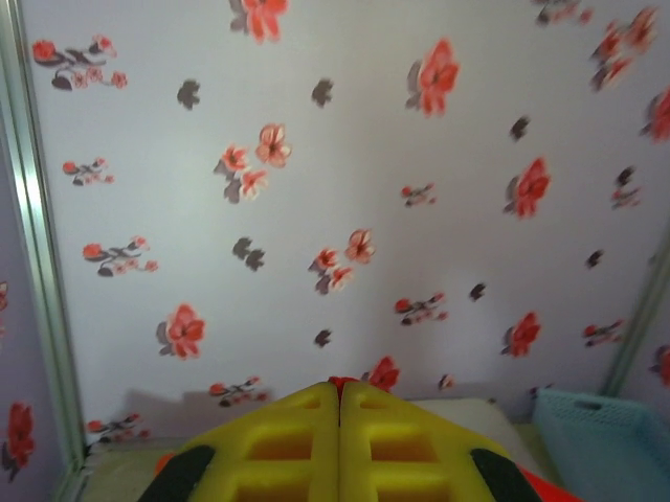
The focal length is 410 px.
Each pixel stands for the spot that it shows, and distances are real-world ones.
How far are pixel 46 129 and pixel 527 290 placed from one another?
916 millimetres

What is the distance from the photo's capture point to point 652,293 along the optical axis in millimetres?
915

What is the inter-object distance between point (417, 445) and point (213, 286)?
70.8cm

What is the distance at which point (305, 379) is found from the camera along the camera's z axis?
85.1 centimetres

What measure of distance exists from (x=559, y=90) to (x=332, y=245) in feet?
1.600

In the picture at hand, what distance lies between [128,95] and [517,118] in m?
0.642

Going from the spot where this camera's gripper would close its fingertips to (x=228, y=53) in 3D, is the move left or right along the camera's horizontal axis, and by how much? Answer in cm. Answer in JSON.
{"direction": "left", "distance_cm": 15.8}

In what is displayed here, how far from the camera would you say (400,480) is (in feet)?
0.190

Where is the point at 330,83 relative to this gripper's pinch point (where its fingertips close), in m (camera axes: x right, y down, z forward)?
(-0.009, -0.294, 0.551)

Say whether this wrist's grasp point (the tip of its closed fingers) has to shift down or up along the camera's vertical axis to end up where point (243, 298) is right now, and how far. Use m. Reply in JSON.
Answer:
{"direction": "down", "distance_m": 0.059}

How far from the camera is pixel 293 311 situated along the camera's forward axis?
78.9 cm

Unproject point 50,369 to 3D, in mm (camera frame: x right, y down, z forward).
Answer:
(-492, 206, 704)

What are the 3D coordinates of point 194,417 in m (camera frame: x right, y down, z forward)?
(-0.287, 0.341, 0.832)

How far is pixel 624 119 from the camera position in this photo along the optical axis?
766 millimetres

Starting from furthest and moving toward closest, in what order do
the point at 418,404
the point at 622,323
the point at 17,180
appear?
the point at 622,323
the point at 418,404
the point at 17,180

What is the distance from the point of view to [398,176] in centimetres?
72.7

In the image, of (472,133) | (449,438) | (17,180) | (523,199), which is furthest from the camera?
(523,199)

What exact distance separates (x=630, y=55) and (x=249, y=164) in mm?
696

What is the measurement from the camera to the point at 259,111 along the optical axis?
64.3cm

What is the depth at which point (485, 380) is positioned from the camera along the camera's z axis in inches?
37.22

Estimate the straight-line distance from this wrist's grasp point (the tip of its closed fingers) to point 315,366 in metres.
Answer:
0.779

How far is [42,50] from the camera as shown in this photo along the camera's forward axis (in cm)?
55.8

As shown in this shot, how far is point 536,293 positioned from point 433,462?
924 millimetres

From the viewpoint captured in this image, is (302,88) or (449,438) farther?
(302,88)

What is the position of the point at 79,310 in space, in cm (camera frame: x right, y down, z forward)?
(-44.5, 10.3, 70.8)

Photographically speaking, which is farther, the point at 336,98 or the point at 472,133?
the point at 472,133

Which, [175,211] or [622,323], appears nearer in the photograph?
[175,211]
